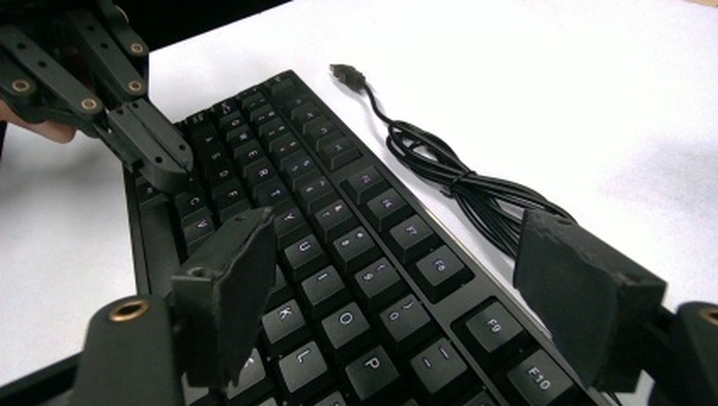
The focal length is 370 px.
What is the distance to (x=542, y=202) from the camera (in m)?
0.159

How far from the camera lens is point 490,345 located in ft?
0.374

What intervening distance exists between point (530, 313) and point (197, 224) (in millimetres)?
150

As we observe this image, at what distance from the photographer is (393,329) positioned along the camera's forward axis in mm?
124

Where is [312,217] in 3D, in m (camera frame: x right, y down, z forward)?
(-0.021, 0.006, 0.167)

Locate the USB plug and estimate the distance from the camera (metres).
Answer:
(344, 75), 0.263 metres

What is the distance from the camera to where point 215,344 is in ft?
0.209

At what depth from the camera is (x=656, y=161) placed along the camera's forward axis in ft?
0.577

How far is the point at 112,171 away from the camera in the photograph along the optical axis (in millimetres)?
250

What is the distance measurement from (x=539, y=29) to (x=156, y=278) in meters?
0.299

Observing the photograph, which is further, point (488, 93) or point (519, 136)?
point (488, 93)

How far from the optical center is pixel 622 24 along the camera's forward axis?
25.7cm

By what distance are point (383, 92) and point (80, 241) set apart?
209 millimetres

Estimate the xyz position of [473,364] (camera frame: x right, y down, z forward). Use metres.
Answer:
(0.036, 0.050, 0.115)

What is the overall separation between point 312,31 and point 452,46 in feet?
0.448

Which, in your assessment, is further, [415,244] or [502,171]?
[502,171]

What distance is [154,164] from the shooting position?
0.159 meters

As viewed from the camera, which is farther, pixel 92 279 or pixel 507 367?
pixel 92 279
